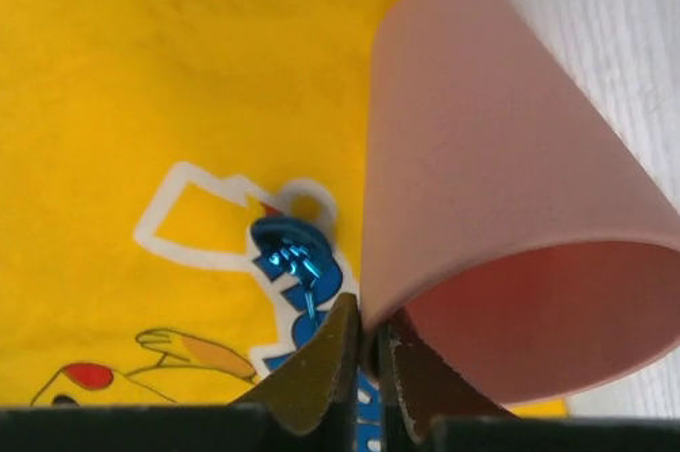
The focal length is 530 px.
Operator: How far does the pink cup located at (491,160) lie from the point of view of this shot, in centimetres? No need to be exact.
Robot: About 12 centimetres.
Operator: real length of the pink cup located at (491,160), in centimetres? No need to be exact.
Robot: About 12 centimetres.
